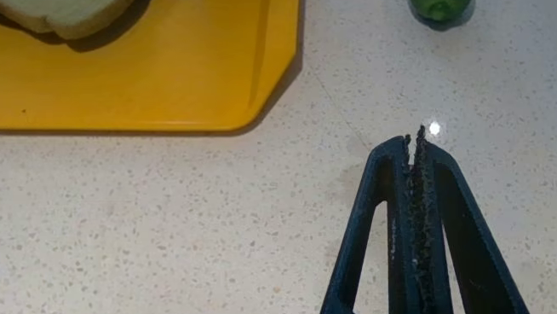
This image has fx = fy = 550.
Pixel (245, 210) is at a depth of 41.2 cm.
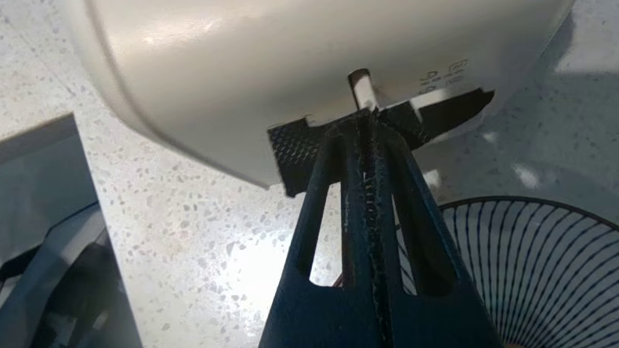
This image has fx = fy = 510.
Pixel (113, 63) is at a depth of 11.3 cm.
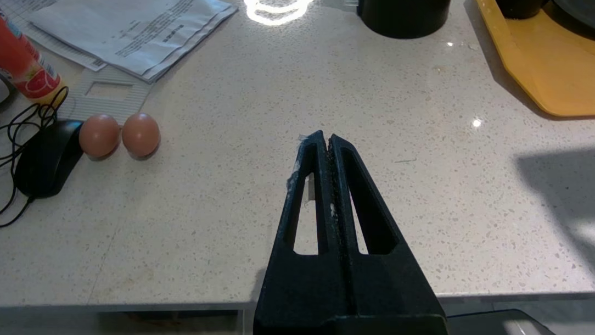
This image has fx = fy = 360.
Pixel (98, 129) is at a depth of 44.2 cm.
